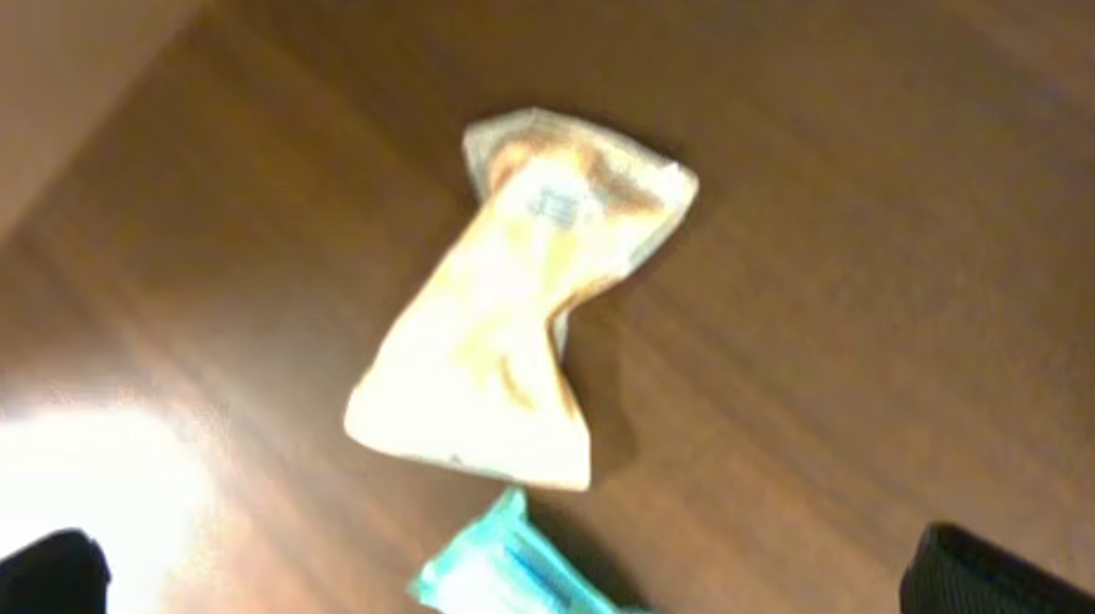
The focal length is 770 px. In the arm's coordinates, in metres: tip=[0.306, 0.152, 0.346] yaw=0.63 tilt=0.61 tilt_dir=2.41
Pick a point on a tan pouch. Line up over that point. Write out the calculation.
Tan pouch: at (462, 403)
Going straight down, the gripper lands at: (616, 449)
Error right in the image: about -0.086 m
Error up in the image: about 0.025 m
Image right, in the arm's axes = (cos(yaw), sin(yaw)) = (cos(0.63), sin(0.63)) = (0.808, 0.589)
Image up, in the arm's axes = (-sin(yaw), cos(yaw)) = (-0.589, 0.808)
Move = error right * image right + error up * image up = -0.086 * (0.808, 0.589) + 0.025 * (-0.589, 0.808) = (-0.084, -0.030) m
New position = tip + move = (0.306, 0.152) + (-0.084, -0.030) = (0.222, 0.122) m
Length of the move = sqrt((-0.084)^2 + (-0.030)^2) = 0.089 m
Lined up before the move (within 0.02 m)? 0.089 >= 0.02, so no
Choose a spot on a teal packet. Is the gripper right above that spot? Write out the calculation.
Teal packet: at (498, 582)
Going straight down, the gripper lands at: (616, 449)
Error right in the image: about -0.061 m
Error up in the image: about -0.069 m
Image right, in the arm's axes = (cos(yaw), sin(yaw)) = (cos(0.63), sin(0.63)) = (0.808, 0.589)
Image up, in the arm's axes = (-sin(yaw), cos(yaw)) = (-0.589, 0.808)
Move = error right * image right + error up * image up = -0.061 * (0.808, 0.589) + (-0.069) * (-0.589, 0.808) = (-0.009, -0.092) m
New position = tip + move = (0.306, 0.152) + (-0.009, -0.092) = (0.297, 0.060) m
Length of the move = sqrt((-0.009)^2 + (-0.092)^2) = 0.092 m
Lined up (within 0.02 m)? 0.092 >= 0.02, so no
